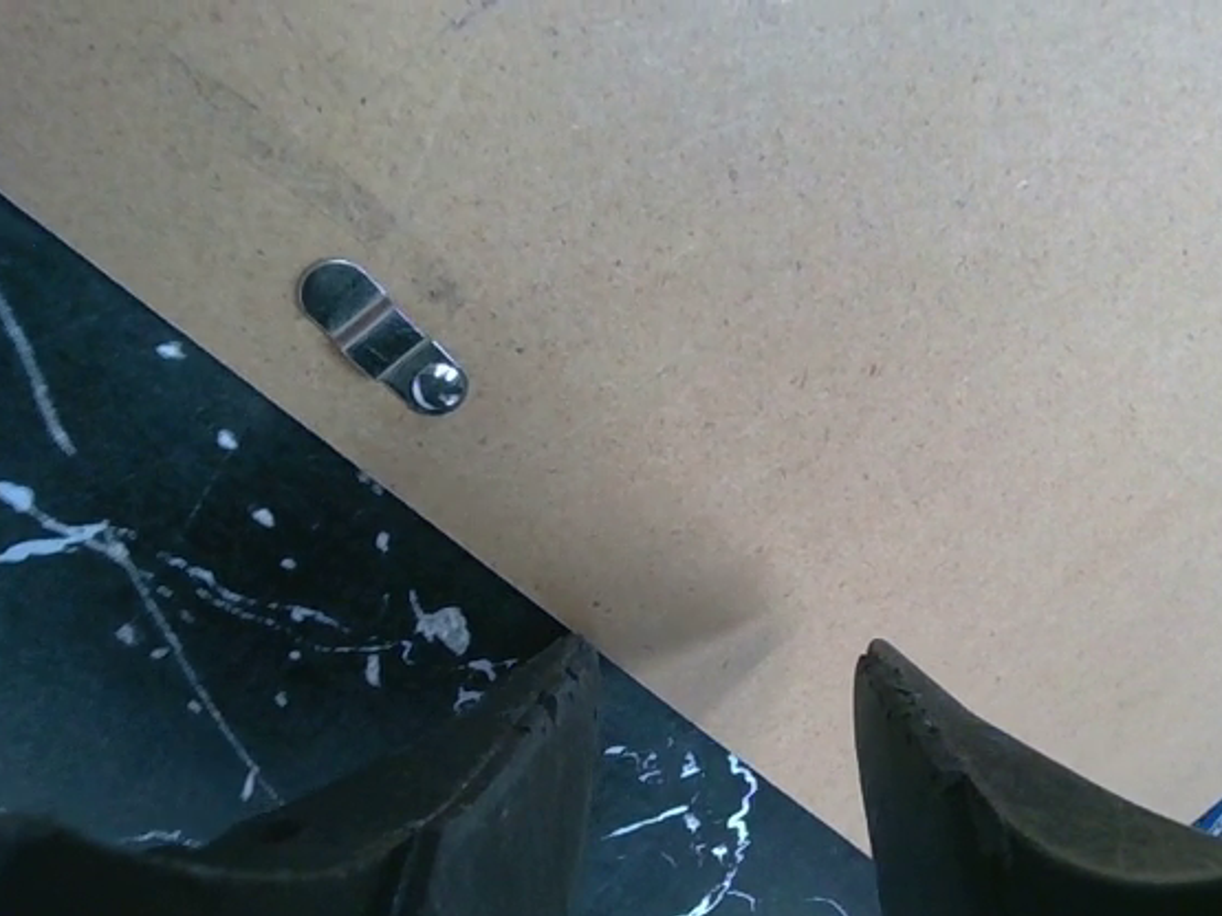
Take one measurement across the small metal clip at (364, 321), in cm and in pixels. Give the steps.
Real span ~ 2.3 cm
Opposite edges: (308, 267), (454, 408)
Span in pixels = sqrt((454 - 308)**2 + (408 - 267)**2) = 203 px
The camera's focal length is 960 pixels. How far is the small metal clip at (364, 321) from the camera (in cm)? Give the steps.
Depth = focal length * real span / span in pixels = 960 * 2.3 / 203 = 10.9 cm
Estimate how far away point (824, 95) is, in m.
0.118
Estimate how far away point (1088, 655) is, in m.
0.234
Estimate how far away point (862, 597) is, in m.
0.177
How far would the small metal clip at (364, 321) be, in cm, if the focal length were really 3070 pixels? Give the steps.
Depth = focal length * real span / span in pixels = 3070 * 2.3 / 203 = 34.8 cm
